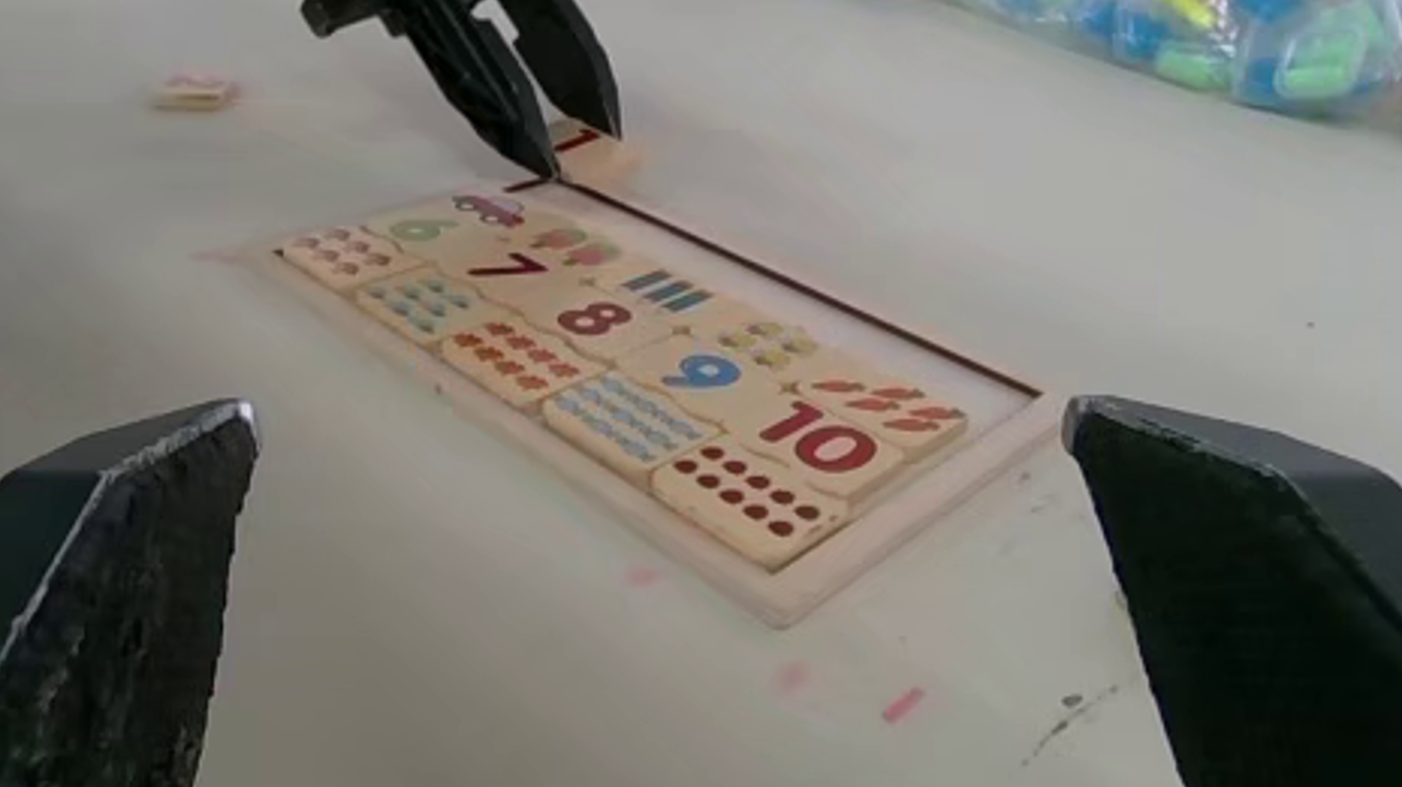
What's the length of the vector from the tile located at (725, 489) to the board located at (640, 354) (millimeters)? Digits only.
Answer: 59
The tile located at (725, 489) — depth (millimeters)? Digits only.
Answer: 255
Measure the width of the tile located at (725, 489) from the image. Answer in millimeters. Digits only.
Answer: 36
camera to the board located at (640, 354) distance pls
Answer in millimeters. Digits only.
Answer: 304
